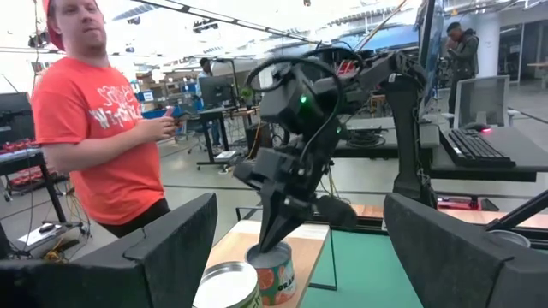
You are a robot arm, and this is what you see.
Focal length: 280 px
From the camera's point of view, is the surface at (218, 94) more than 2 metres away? yes
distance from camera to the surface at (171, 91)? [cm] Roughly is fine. 536
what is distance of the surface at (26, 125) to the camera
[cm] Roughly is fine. 261
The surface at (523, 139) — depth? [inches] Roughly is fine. 43
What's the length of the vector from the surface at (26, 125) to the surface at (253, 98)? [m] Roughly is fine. 3.42
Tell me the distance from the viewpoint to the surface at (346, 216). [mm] 330
